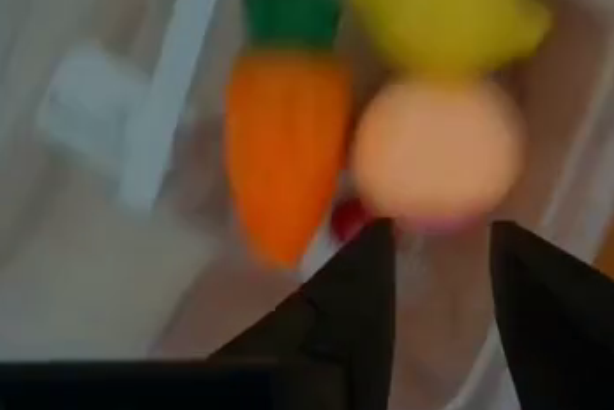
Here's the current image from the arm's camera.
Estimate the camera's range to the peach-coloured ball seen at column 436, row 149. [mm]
It's roughly 172 mm from the lens.
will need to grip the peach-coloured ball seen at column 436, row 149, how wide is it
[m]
Looks like 0.054 m.
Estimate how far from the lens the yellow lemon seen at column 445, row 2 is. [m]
Depth: 0.167 m.
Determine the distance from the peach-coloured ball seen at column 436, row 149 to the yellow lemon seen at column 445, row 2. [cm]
Somewhere around 4.3 cm.
